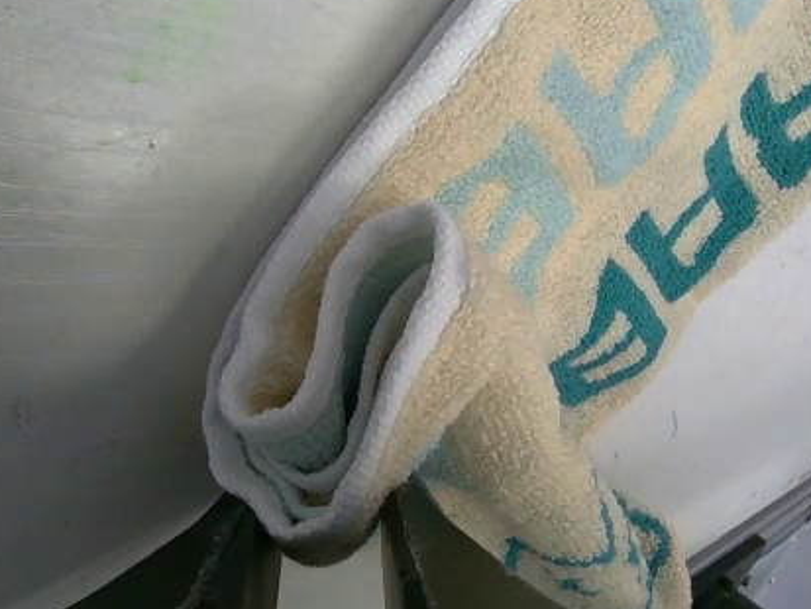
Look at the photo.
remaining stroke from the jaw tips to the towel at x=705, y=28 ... 6.1 cm
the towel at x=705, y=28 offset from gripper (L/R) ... right by 7.2 cm
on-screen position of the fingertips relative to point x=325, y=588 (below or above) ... above
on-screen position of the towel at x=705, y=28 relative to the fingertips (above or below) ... above
